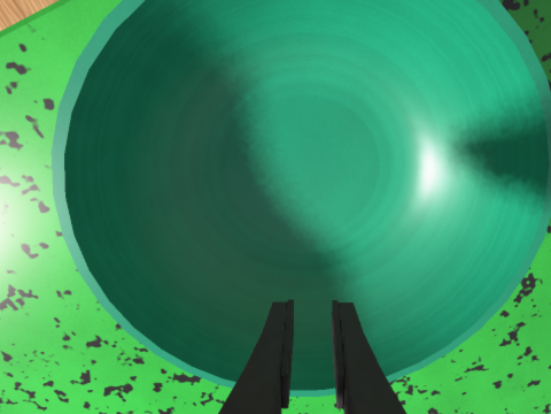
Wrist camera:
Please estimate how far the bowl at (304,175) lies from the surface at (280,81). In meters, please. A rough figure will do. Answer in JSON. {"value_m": 0.03}
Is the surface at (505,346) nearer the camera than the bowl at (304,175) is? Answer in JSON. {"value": false}
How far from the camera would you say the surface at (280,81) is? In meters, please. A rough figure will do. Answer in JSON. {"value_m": 0.13}
